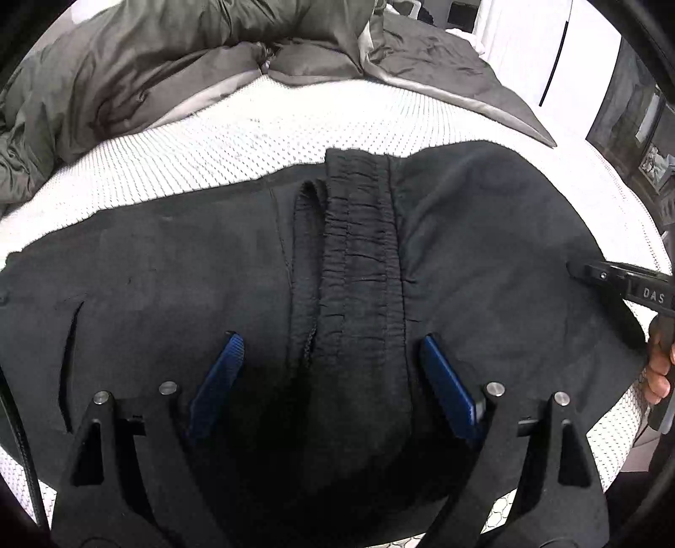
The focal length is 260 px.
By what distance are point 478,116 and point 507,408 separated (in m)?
0.57

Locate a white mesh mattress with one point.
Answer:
[236,139]

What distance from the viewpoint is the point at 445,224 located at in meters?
0.14

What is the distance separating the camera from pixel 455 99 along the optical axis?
1.351ft

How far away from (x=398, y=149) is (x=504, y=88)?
53.8 cm

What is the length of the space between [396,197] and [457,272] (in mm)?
61

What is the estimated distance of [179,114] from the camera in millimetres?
329

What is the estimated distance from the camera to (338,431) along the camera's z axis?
0.09 m

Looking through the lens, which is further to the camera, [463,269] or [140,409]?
[463,269]

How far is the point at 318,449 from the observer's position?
86mm

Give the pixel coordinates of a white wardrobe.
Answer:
(527, 51)

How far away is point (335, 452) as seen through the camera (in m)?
0.09

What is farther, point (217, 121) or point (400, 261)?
point (217, 121)

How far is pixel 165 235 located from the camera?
153 mm

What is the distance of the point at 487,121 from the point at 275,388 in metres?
0.59

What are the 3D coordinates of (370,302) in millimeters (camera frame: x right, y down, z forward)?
(19, 14, 121)

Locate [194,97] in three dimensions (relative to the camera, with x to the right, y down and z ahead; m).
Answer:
(-0.240, -0.310, 0.335)

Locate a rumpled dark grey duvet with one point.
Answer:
[177, 72]

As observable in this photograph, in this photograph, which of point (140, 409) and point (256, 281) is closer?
point (140, 409)

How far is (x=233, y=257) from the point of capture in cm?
14.5
